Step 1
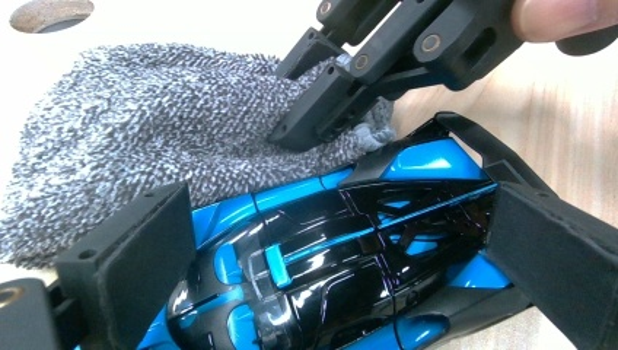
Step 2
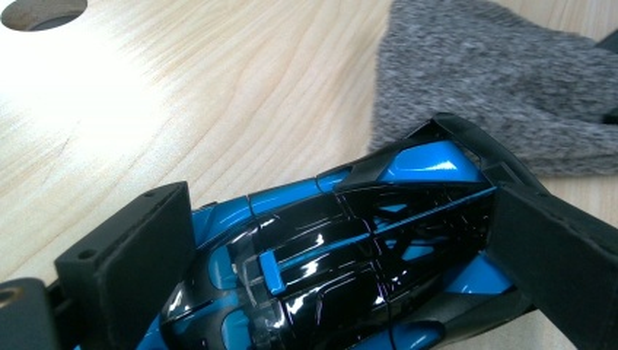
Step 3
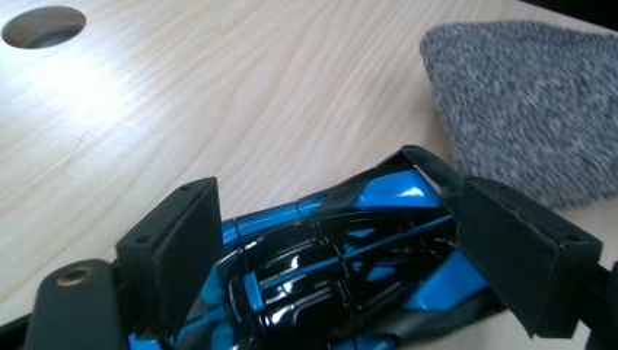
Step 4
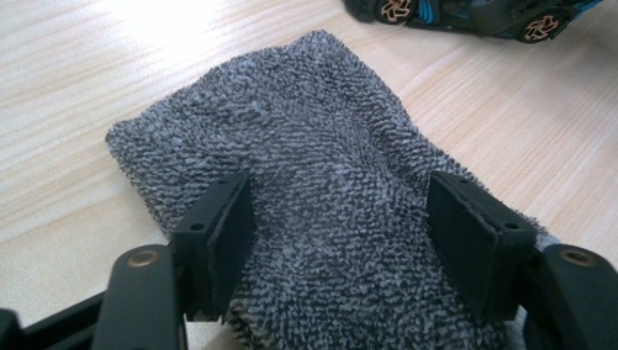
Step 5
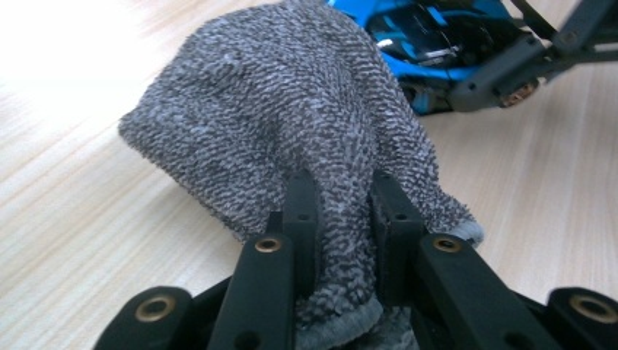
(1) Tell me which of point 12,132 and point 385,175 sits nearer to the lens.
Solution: Point 385,175.
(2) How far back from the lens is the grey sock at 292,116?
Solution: Roughly 0.099 meters.
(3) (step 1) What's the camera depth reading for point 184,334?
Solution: Roughly 0.083 meters.
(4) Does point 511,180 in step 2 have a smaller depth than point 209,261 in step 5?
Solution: Yes.
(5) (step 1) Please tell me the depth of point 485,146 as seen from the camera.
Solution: Roughly 0.111 meters.
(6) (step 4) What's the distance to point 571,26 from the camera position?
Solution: Roughly 0.211 meters.
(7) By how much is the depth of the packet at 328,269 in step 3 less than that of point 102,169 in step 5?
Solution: 0.080 meters.
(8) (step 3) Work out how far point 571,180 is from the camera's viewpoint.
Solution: Roughly 0.134 meters.
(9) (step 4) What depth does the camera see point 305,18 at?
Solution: Roughly 0.183 meters.
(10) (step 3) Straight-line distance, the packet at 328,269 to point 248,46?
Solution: Roughly 0.176 meters.
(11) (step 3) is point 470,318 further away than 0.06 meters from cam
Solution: Yes.
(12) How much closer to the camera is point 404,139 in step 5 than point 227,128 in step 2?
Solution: 0.055 meters.
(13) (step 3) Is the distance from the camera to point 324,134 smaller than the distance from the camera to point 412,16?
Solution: Yes.
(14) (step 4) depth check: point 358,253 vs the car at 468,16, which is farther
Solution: The car at 468,16.
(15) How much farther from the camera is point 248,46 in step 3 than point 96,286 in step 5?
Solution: 0.076 meters.
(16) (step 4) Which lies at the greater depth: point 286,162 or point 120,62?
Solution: Point 120,62.
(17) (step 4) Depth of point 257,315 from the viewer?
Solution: Roughly 0.084 meters.
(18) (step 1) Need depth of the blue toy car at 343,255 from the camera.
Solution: Roughly 0.084 meters.
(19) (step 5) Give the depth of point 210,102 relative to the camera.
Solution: Roughly 0.109 meters.
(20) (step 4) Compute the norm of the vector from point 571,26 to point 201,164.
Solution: Roughly 0.256 meters.
